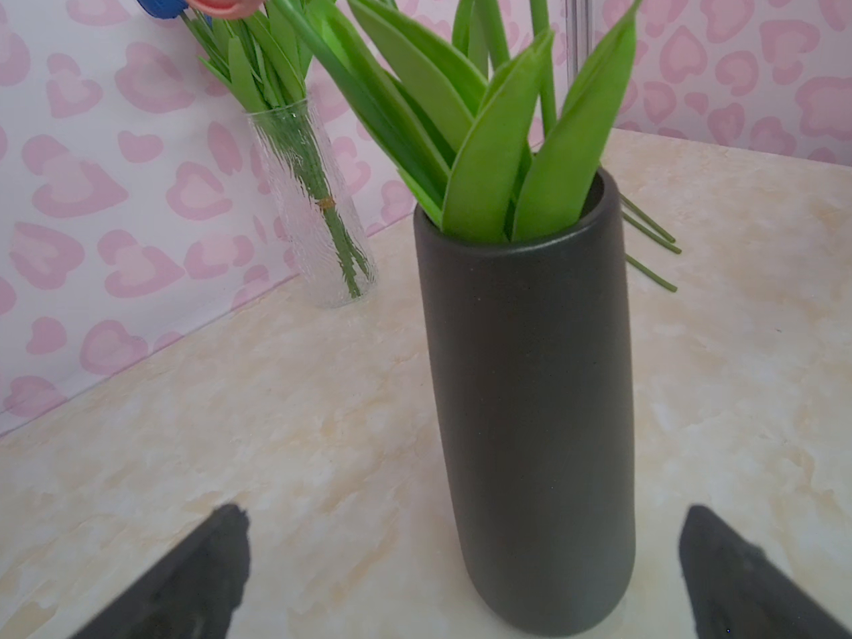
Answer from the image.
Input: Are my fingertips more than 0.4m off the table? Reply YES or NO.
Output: NO.
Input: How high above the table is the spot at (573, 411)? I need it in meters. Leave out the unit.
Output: 0.151
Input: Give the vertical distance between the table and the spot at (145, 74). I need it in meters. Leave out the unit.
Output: 0.237
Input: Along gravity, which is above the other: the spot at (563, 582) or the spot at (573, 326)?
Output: spot at (573, 326)
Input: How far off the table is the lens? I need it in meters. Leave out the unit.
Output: 0.278
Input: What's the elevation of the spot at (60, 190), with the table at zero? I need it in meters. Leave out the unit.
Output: 0.169
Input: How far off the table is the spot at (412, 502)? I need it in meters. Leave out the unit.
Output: 0.000
